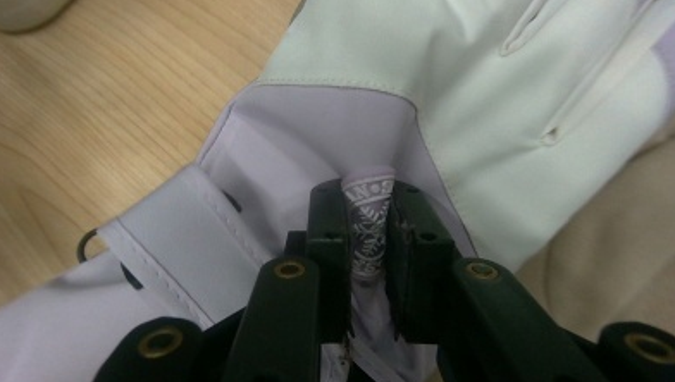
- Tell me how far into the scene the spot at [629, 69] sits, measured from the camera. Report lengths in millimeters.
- Depth: 132 mm.
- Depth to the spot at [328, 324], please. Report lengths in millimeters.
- Roughly 79 mm.
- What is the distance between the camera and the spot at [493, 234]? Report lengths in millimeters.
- I'd estimate 122 mm.
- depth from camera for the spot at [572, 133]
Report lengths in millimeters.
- Estimated at 129 mm.
